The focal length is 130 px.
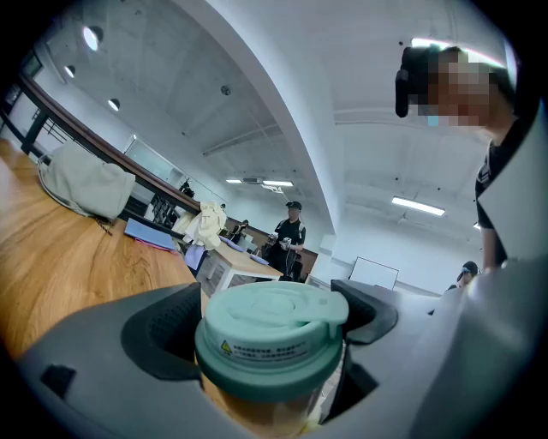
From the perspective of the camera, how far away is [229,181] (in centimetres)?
539.3

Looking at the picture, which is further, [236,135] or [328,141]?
[236,135]

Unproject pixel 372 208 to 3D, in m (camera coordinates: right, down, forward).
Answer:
(2.962, -0.332, 3.217)

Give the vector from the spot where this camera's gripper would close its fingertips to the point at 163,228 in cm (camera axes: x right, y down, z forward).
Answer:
(-61.9, -0.6, 49.5)

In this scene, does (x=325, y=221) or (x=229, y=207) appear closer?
(x=325, y=221)

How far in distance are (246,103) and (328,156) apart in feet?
6.86

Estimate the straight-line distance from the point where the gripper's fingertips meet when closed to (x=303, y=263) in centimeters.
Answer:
416.8

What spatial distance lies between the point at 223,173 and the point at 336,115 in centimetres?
518.0

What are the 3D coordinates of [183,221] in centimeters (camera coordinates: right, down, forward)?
(-54.7, 1.0, 71.8)

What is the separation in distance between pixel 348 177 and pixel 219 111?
12.332 feet

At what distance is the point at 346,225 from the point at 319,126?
3086 millimetres

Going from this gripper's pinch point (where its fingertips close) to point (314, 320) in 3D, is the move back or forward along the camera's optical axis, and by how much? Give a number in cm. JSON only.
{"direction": "back", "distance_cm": 5.2}

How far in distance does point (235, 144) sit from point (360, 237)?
15.604 feet

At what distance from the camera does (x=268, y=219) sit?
503.9cm

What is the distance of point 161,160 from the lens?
3.90m

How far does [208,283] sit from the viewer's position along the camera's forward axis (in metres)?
1.84

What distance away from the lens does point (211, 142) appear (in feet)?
13.38

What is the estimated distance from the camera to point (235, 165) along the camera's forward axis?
16.707ft

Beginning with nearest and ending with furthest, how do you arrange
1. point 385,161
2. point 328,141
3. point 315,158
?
point 315,158 < point 328,141 < point 385,161

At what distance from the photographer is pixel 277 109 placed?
40.68 inches

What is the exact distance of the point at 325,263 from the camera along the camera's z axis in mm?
3646

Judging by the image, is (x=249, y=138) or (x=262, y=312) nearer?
(x=262, y=312)

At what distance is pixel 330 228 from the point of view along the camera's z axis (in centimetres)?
343.0

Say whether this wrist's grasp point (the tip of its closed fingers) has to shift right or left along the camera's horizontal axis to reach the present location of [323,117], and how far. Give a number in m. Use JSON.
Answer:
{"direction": "right", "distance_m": 0.775}

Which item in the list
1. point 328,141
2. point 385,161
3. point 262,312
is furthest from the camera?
point 385,161

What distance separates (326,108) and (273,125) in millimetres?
1277

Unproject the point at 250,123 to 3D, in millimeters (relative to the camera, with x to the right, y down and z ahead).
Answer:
(-516, -2381, 2720)
